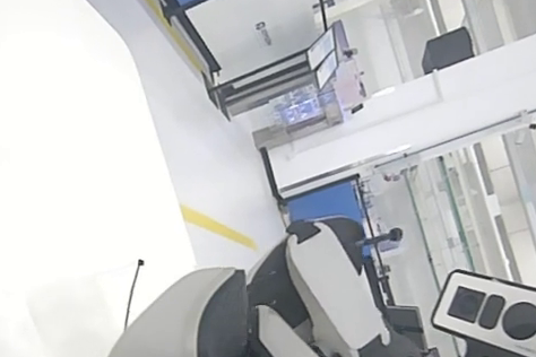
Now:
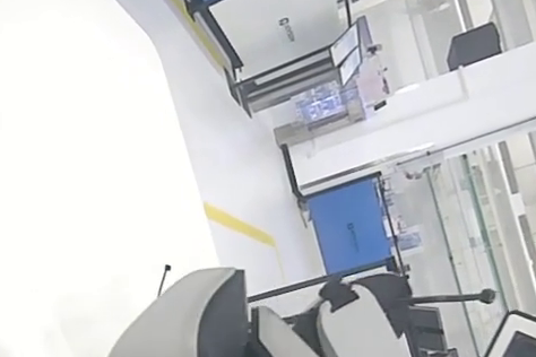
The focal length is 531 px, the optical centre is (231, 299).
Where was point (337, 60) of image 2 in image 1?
[314, 64]
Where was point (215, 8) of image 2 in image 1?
[191, 12]
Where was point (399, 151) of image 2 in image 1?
[377, 154]
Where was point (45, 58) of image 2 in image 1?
[23, 57]
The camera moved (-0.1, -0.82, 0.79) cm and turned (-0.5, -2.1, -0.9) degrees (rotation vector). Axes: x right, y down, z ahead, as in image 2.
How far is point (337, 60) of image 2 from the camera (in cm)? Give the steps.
Same point in image 1: (314, 64)
Lens distortion: small
Without the rotation = (314, 64) rotated by (0.5, 2.1, 0.9) degrees = (338, 58)
Disparity in y = 58 − 60 = -2 px, too small to triangulate
Estimated depth ≈ 350.4 cm
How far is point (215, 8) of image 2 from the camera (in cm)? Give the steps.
Same point in image 1: (191, 12)
Lens distortion: small
Without the rotation = (191, 12) rotated by (0.5, 2.1, 0.9) degrees = (215, 6)
Disparity in y = 6 − 8 = -2 px, too small to triangulate
Estimated depth ≈ 311.3 cm
